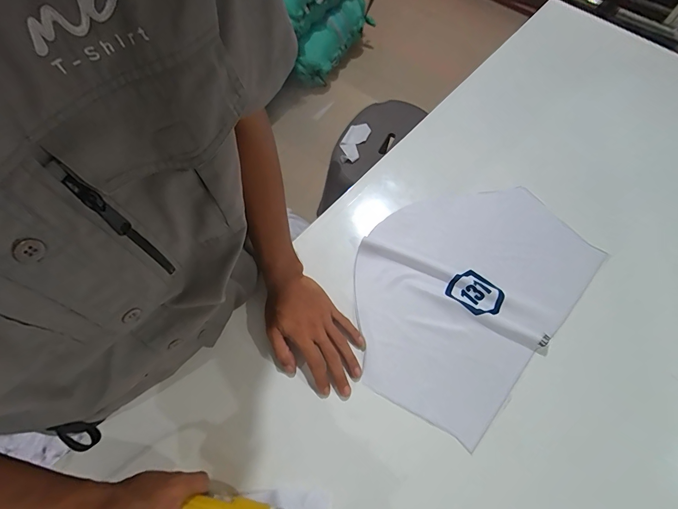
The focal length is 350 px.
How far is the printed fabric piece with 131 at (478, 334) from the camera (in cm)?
53.8
